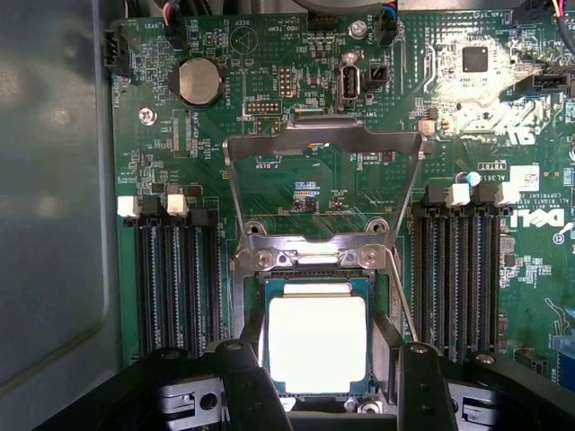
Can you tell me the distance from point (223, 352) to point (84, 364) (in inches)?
2.93

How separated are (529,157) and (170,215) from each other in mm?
158

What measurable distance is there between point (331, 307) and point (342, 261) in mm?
22

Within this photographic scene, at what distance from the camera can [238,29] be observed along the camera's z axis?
6.12 inches

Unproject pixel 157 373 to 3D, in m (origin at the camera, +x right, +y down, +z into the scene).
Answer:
(-0.034, 0.041, 0.093)

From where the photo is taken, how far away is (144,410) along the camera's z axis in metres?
0.086

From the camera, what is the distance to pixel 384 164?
157 mm

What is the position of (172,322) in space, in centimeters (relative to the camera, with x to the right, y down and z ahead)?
(-5.2, 4.7, 15.9)

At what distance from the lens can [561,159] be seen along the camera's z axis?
0.512 ft

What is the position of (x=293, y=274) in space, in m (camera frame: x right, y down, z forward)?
(0.003, 0.024, 0.155)

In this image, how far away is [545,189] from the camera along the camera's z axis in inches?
6.17

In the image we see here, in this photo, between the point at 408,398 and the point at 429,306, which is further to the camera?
the point at 429,306

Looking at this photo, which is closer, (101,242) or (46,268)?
(46,268)

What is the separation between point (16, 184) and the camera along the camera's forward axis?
0.107m

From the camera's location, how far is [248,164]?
158mm

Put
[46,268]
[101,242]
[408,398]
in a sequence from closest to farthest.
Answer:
1. [408,398]
2. [46,268]
3. [101,242]

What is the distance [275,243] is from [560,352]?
13.9cm

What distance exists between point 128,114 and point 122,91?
0.011 m

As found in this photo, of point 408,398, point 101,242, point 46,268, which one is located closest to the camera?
point 408,398

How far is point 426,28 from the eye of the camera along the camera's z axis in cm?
15.4

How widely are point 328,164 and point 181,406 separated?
0.356ft

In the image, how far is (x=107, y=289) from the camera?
15.5 cm

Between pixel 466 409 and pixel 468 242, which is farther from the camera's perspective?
pixel 468 242
